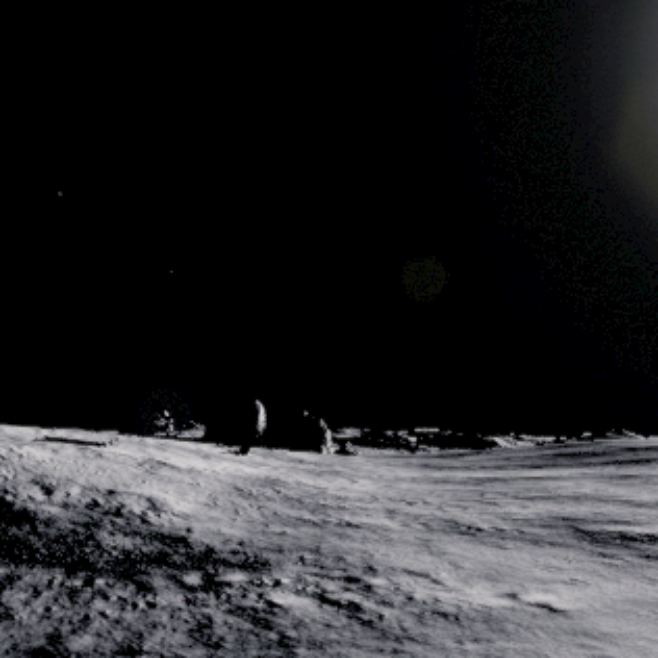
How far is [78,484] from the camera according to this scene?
37.0 m

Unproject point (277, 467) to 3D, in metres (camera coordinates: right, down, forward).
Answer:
(-5.38, 14.89, 68.53)

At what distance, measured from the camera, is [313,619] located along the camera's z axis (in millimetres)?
15728

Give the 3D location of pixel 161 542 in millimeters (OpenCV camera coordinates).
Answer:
(-6728, 8733, 26249)

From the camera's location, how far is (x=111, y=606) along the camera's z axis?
1757cm

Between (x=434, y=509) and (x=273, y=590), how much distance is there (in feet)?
62.0

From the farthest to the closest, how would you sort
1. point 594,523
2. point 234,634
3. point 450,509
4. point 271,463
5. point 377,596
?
1. point 271,463
2. point 450,509
3. point 594,523
4. point 377,596
5. point 234,634

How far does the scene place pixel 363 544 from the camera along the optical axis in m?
25.4

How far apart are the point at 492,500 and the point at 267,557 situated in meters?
21.1

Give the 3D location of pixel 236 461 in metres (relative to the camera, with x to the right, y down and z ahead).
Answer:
(-9.74, 14.32, 68.80)

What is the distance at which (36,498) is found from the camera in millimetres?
32975

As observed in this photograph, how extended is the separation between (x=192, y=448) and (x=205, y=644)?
2499 inches

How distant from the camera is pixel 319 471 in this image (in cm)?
6932

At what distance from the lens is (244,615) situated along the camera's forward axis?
16.3m

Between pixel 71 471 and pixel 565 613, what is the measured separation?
1275 inches

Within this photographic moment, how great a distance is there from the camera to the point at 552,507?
3648 centimetres

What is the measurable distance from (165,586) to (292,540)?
24.9 feet

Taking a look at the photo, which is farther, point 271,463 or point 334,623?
point 271,463

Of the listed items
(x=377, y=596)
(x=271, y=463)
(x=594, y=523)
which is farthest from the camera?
(x=271, y=463)

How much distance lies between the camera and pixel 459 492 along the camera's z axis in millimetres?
47397

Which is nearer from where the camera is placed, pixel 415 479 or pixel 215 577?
pixel 215 577

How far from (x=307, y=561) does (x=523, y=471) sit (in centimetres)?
5712
